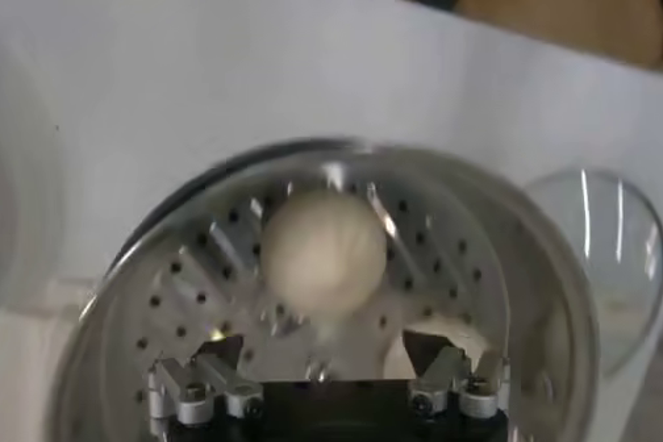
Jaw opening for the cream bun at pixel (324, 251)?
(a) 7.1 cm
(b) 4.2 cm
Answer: (a) 7.1 cm
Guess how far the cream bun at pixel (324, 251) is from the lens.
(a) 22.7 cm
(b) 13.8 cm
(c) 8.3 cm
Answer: (a) 22.7 cm
